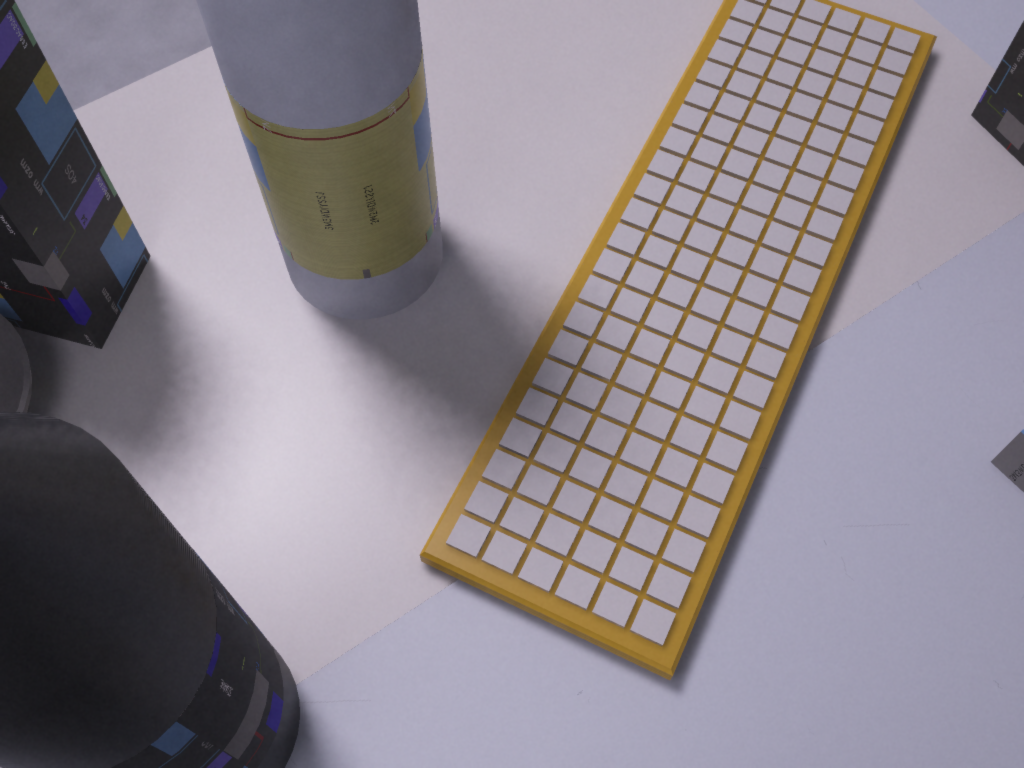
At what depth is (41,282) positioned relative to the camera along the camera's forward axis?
52.2 centimetres

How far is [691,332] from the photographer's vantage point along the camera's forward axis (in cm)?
56.2

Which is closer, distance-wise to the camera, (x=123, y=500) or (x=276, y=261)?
(x=123, y=500)

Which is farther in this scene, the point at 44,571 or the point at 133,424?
the point at 133,424

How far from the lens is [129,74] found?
162.1 centimetres

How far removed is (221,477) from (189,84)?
266mm

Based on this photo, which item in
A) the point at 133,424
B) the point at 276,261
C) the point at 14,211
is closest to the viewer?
the point at 14,211

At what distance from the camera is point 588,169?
2.076 ft

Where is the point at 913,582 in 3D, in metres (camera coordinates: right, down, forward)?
(0.194, 0.096, 0.518)

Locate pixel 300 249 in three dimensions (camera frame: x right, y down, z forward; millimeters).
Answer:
(-106, -67, 537)

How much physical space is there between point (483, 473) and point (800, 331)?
0.607 feet

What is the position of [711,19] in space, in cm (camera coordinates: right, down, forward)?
(12.8, -23.3, 68.8)

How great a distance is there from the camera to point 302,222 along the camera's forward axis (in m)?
0.512

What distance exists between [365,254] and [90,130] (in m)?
0.232

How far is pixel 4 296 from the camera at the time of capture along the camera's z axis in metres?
0.551

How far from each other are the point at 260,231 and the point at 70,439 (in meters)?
0.343

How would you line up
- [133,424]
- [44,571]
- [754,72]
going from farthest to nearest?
[754,72]
[133,424]
[44,571]

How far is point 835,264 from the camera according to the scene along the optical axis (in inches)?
23.04

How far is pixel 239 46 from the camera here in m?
0.414

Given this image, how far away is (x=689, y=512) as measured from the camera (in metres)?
0.516

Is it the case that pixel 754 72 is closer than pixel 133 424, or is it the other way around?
pixel 133 424

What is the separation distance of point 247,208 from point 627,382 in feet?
0.803

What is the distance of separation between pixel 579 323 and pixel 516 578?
0.141 metres
